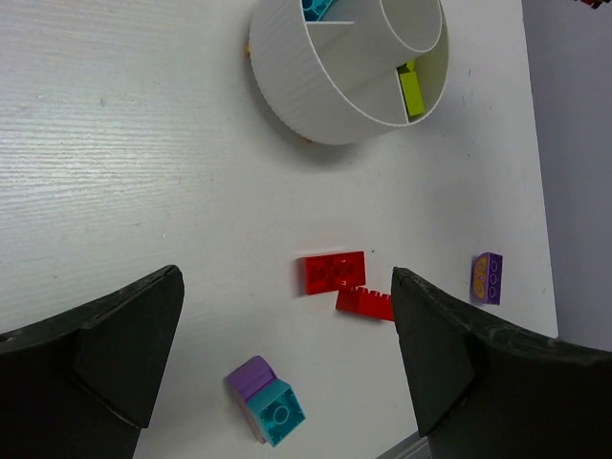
Operator: Which direction, left or right, is a sideways-moving arm going if it passes over the joined purple-and-cyan lego @ <266, 400> before the purple lego @ <487, 277>?
Robot: Right
Operator: To drag a selection box from the center of the joined purple-and-cyan lego @ <266, 400> to the center of the purple lego @ <487, 277> in top-origin pixel coordinates, would the y displacement be positive or negative?
Robot: Negative
Operator: Suppose the robot is aiming for the joined purple-and-cyan lego @ <266, 400> but is positioned above the purple lego @ <487, 277> by mistake. To fix this, should it move left or right?
Robot: Left
Operator: Taking the top-left corner as the origin, which would have the maximum y pixel coordinate, the purple lego @ <487, 277> or the joined purple-and-cyan lego @ <266, 400>?
Robot: The joined purple-and-cyan lego
